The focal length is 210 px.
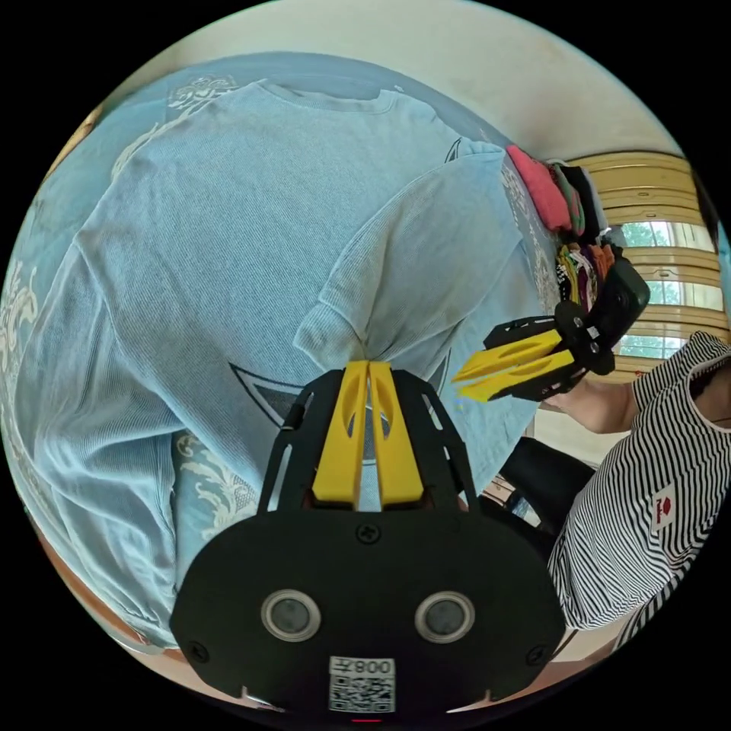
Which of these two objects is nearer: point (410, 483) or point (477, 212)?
point (410, 483)

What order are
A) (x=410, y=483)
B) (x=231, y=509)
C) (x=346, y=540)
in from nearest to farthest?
(x=346, y=540), (x=410, y=483), (x=231, y=509)

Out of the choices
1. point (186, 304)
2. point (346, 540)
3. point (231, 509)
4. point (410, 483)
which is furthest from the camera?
point (231, 509)

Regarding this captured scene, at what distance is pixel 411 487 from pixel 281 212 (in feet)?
0.876

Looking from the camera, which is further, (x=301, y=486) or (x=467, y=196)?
(x=467, y=196)

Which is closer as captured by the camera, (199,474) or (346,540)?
(346,540)

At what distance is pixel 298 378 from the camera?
219mm

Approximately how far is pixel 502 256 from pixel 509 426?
0.429 metres

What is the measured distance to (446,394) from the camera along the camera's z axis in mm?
352

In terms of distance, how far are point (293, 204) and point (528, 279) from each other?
0.663 metres

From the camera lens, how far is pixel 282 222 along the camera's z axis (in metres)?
0.187

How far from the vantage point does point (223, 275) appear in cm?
16.5

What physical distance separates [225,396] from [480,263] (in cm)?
43.8

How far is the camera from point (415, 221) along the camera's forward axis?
0.265m

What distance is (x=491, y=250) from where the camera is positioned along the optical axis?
0.351 meters

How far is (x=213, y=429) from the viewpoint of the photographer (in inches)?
6.44

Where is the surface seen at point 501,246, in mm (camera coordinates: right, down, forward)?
(300, -283, 373)

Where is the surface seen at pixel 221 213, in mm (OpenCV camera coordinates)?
(-150, -164, 152)

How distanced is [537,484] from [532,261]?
2.416ft

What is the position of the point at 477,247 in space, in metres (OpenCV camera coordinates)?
(0.207, -0.234, 0.329)

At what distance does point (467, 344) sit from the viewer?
14.76 inches

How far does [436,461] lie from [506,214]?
65.7 cm

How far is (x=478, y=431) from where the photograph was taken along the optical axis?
0.422 metres
